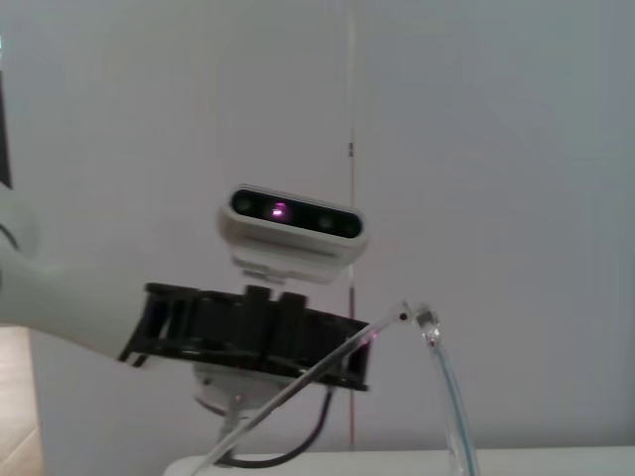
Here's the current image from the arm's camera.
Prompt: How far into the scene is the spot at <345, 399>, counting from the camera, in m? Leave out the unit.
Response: 0.744

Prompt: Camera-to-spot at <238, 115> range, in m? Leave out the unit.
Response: 0.690

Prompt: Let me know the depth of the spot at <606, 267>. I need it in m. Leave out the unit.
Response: 0.729

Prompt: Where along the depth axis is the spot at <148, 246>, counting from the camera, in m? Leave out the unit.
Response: 0.711

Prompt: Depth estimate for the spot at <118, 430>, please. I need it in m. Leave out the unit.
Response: 0.742

